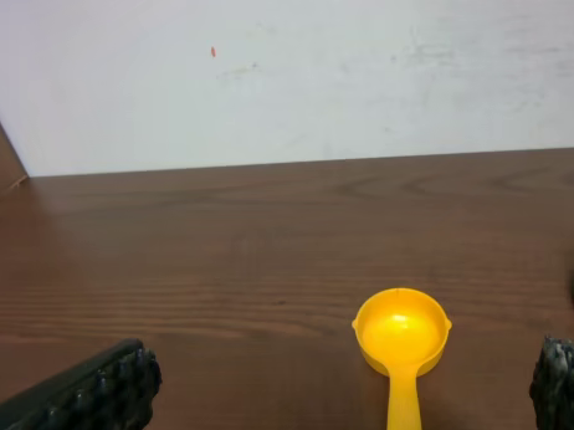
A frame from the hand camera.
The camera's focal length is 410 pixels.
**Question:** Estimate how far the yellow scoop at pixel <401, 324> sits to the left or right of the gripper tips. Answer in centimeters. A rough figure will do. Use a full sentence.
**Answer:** The off-center distance of the yellow scoop at pixel <401, 324> from the gripper centerline is 4 cm right.

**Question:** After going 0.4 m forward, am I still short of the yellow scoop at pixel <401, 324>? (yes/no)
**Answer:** No

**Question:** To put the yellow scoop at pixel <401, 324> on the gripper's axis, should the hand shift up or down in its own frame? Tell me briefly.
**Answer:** It's down in the gripper's frame.

